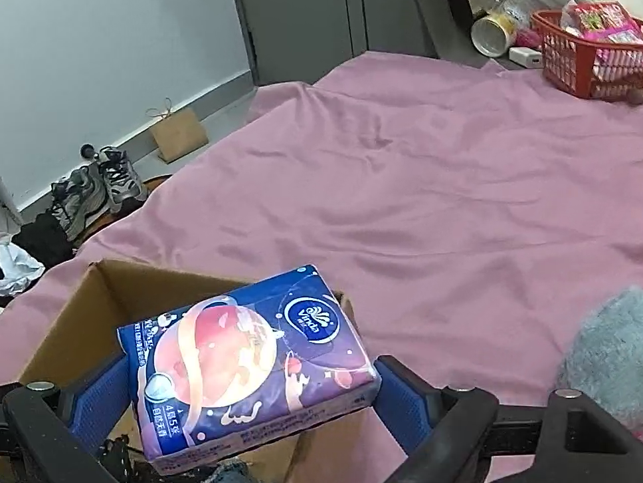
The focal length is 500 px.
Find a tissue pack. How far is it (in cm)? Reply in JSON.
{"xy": [250, 366], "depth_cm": 12.8}
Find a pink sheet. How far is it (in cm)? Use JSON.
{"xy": [475, 209], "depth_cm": 36.3}
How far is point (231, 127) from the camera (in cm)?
152.0
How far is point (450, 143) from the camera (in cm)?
42.7
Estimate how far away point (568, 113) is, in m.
0.419
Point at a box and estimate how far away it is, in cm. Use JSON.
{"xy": [117, 294], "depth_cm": 29.8}
